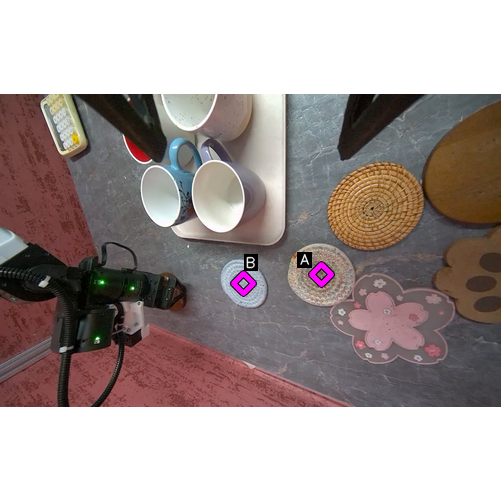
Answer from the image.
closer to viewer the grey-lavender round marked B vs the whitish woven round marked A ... The whitish woven round.
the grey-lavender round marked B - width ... 10.9 cm.
